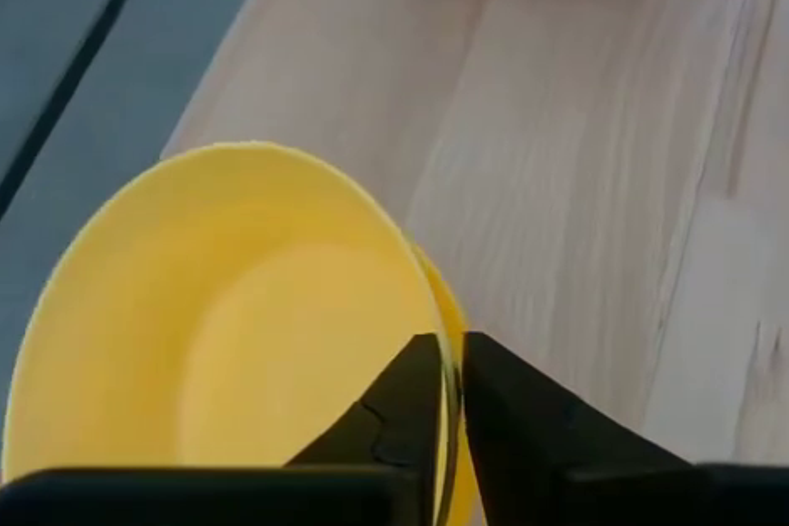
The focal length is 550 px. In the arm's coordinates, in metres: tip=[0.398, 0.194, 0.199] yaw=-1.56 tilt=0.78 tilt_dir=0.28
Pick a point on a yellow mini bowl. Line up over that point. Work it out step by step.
Yellow mini bowl: pixel (242, 291)
Going straight down, the gripper lands at: (490, 402)
Gap right in the picture ≈ -0.062 m
Gap up in the picture ≈ 0.027 m
Picture right, in the arm's axes = (cos(yaw), sin(yaw)) = (cos(-1.56), sin(-1.56)) = (0.011, -1.000)
Picture up, in the arm's axes = (-sin(yaw), cos(yaw)) = (1.000, 0.011)
Move = gap right × picture right + gap up × picture up = -0.062 × (0.011, -1.000) + 0.027 × (1.000, 0.011) = (0.026, 0.062) m
Goal = tip + move = (0.398, 0.194) + (0.026, 0.062) = (0.424, 0.256) m
Length of the move = √(0.026² + 0.062²) = 0.067 m
Lined up already (within 0.02 m)? 0.067 ≥ 0.02, so no
